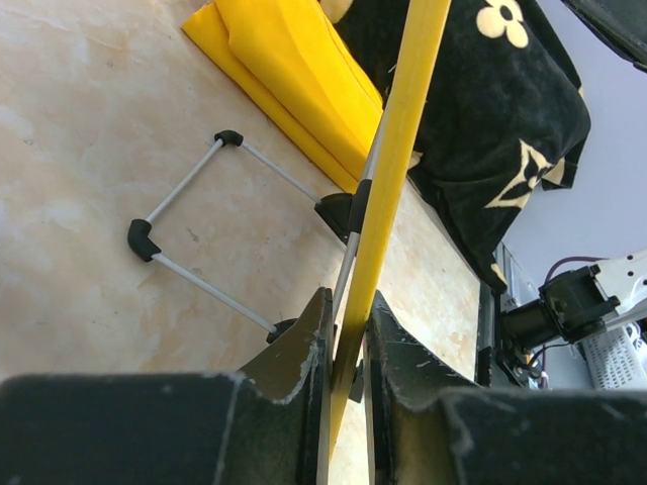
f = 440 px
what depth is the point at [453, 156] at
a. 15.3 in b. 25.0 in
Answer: b.
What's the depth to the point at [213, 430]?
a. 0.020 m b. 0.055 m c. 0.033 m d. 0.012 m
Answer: c.
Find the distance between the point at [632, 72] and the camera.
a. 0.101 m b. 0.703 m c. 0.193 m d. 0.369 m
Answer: b.
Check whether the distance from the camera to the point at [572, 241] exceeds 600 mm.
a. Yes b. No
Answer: a.
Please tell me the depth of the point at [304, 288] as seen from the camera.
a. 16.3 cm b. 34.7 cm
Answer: b.
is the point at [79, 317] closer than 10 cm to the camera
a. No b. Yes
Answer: a.
